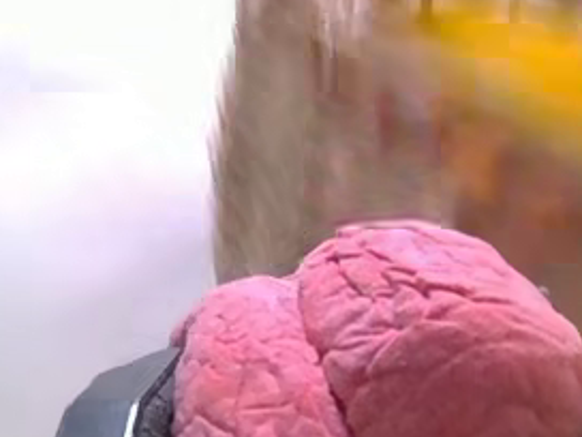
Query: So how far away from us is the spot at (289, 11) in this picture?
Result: It's roughly 16.0 centimeters from the lens.
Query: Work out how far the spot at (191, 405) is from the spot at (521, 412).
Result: Around 3.0 centimeters.
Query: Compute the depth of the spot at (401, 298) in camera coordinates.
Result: Maybe 8.0 centimeters.
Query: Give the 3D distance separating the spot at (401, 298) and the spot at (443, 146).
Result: Around 5.9 centimeters, point to point.
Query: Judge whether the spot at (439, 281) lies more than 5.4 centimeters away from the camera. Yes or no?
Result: Yes
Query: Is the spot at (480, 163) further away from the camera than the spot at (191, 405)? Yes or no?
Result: Yes
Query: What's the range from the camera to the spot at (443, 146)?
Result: That's 13.4 centimeters.
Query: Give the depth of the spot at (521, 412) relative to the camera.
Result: I'd say 7.2 centimeters.
